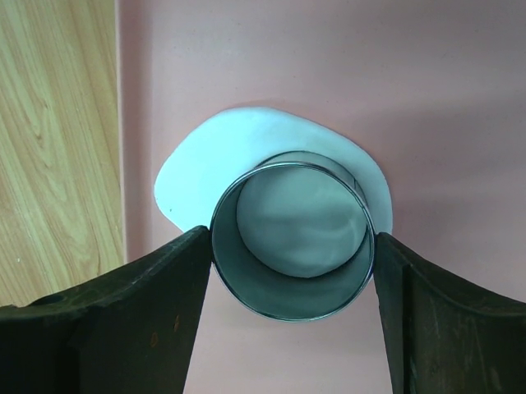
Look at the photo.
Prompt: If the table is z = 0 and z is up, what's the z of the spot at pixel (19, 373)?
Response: Roughly 130 millimetres

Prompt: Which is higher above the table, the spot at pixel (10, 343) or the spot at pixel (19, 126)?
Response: The spot at pixel (10, 343)

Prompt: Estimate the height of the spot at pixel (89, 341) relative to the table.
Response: Roughly 117 millimetres

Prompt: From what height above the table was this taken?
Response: Roughly 164 millimetres

